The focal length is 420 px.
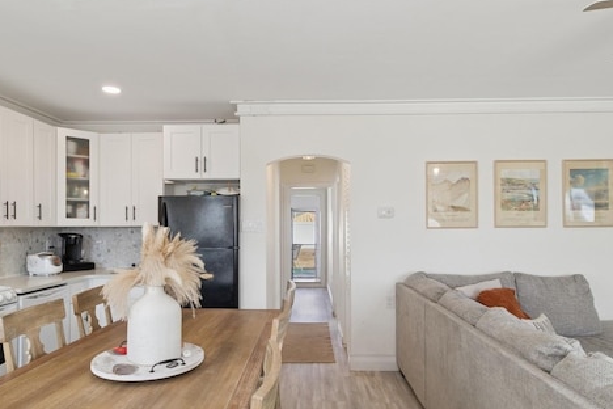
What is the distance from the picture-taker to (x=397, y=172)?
159 inches

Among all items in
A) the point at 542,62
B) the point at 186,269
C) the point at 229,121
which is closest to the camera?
the point at 186,269

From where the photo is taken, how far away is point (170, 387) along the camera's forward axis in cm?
136

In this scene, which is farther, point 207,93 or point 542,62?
point 207,93

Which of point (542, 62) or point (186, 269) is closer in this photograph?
point (186, 269)

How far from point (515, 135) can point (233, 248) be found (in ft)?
9.40

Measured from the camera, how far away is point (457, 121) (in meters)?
4.06

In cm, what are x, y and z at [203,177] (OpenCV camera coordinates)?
(-101, -26, 412)

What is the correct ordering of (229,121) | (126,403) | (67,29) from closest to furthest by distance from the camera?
1. (126,403)
2. (67,29)
3. (229,121)

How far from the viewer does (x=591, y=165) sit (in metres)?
4.01

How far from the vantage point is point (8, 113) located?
3.53 m

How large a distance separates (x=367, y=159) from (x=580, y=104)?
2.05 meters

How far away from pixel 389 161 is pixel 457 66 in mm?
1115

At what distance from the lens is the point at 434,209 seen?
13.2 ft

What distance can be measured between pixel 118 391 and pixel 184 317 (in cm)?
117

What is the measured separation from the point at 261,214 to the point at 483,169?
2168mm

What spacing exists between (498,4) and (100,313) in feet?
12.7

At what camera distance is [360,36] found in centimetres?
266

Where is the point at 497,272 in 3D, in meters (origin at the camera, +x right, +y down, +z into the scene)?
(1.81, 0.65, 3.96)

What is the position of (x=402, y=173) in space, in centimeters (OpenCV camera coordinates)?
(92, -29, 404)

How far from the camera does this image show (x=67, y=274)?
4.05m

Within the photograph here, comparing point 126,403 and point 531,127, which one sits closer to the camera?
point 126,403

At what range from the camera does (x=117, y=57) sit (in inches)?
115
